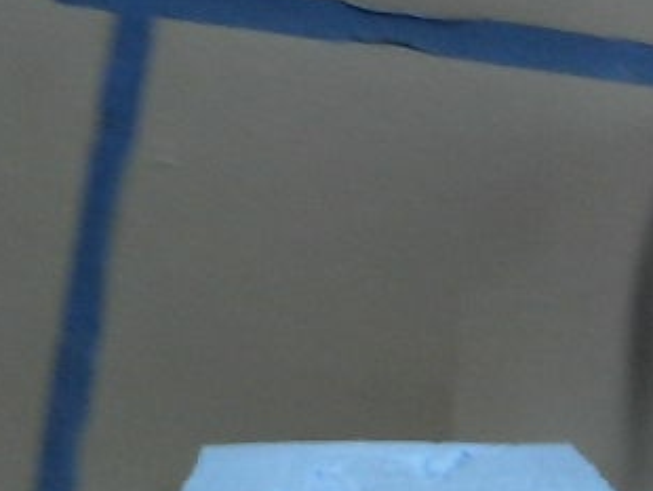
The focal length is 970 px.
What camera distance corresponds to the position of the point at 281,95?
21.9 cm

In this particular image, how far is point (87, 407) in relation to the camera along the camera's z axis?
223 mm

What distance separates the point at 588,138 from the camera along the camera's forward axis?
0.734ft

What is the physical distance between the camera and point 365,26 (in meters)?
0.218

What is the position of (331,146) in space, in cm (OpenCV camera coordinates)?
(0.1, -2.3, 22.1)

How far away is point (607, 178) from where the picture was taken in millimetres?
225

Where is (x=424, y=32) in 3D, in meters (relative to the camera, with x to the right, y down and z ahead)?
(0.022, -0.048, 0.219)

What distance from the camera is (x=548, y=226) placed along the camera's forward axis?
0.740 ft

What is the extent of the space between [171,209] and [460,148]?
0.067 metres

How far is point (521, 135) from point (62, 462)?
12.8 cm

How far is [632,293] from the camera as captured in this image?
8.98 inches

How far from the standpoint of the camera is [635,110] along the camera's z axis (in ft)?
0.734

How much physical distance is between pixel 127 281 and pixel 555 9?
0.379 feet

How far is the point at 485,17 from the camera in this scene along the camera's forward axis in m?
0.220

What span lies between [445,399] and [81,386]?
8.3 centimetres

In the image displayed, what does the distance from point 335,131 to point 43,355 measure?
8.4 centimetres

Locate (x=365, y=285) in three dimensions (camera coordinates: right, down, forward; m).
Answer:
(0.009, 0.009, 0.224)
